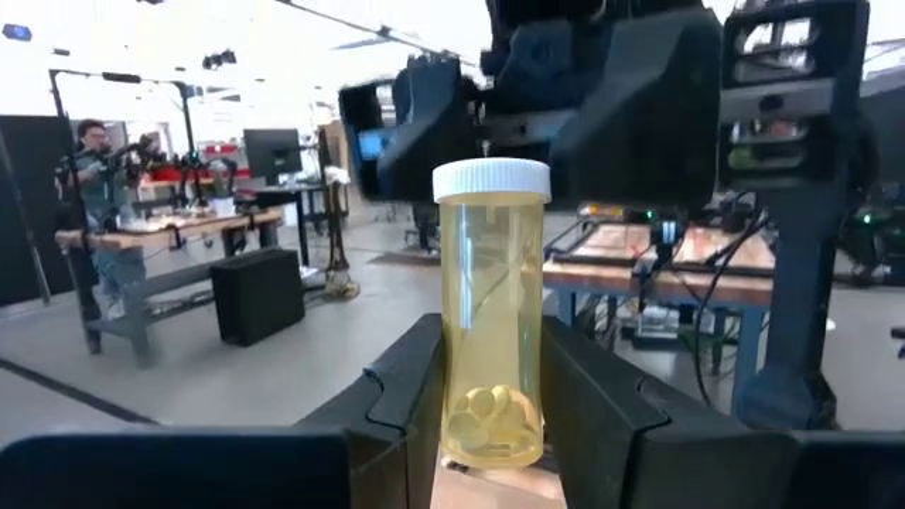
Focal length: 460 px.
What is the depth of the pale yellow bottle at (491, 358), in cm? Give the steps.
Physical size ≈ 6.3 cm
Opposite edges: (491, 159), (491, 468)
Size in the image = 468 − 159 = 309 px
Distance from the camera = focal length × physical size / size in the image = 460 × 6.3 / 309 = 9.4 cm
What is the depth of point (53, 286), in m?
4.065
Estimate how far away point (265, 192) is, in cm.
385.6
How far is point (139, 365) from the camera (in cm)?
289.5
